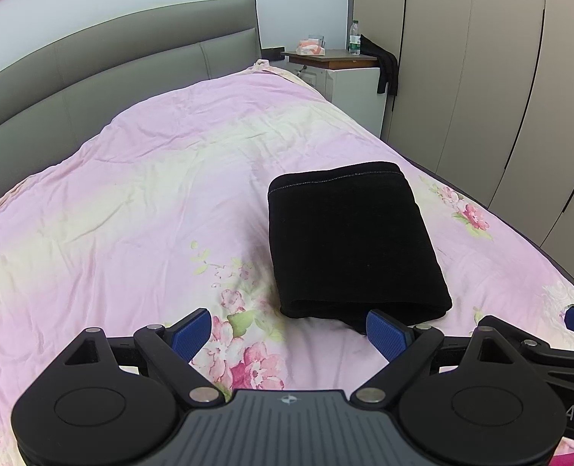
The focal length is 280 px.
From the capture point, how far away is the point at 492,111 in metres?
1.24

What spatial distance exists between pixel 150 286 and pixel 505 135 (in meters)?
1.83

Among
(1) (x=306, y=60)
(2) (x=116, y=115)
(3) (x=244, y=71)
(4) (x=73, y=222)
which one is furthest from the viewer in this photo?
(1) (x=306, y=60)

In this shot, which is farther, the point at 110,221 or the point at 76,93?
the point at 76,93

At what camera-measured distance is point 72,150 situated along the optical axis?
88.7cm

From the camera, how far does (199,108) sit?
0.89m

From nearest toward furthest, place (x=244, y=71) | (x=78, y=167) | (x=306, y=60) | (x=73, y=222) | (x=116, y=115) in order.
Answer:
(x=73, y=222), (x=78, y=167), (x=116, y=115), (x=244, y=71), (x=306, y=60)

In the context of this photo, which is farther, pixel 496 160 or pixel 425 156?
pixel 425 156

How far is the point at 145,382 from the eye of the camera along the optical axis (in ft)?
0.20

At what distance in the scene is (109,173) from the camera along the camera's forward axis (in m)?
0.66

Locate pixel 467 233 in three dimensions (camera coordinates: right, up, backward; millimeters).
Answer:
(378, 3, -509)

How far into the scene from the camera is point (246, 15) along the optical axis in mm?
1178

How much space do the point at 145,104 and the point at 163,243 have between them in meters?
0.77

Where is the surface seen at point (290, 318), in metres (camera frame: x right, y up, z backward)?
(0.004, -0.105, -0.338)

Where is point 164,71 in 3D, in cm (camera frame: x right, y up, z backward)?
(-54.8, 73.2, -104.6)

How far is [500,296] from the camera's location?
0.36m

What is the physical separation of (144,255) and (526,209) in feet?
6.28

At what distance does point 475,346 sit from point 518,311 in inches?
16.33

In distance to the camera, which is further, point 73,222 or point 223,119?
point 223,119

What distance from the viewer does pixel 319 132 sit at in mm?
818

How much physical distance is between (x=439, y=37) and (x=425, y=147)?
2.658ft

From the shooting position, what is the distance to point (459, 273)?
0.41 meters

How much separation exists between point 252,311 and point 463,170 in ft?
6.00
